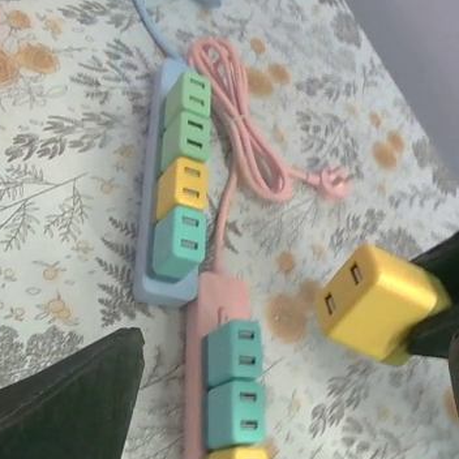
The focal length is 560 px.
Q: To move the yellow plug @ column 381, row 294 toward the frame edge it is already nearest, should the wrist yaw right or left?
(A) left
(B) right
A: (A) left
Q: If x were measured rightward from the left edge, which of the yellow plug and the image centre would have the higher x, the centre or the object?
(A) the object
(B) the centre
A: (A) the object
